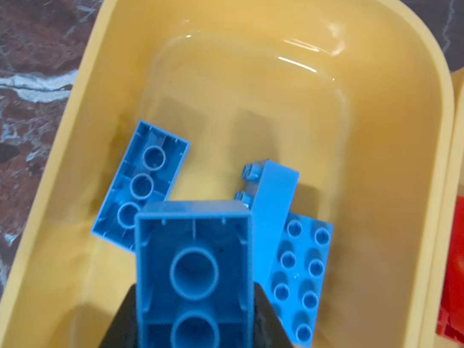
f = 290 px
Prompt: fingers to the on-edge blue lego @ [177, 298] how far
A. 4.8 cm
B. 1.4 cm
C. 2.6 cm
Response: C. 2.6 cm

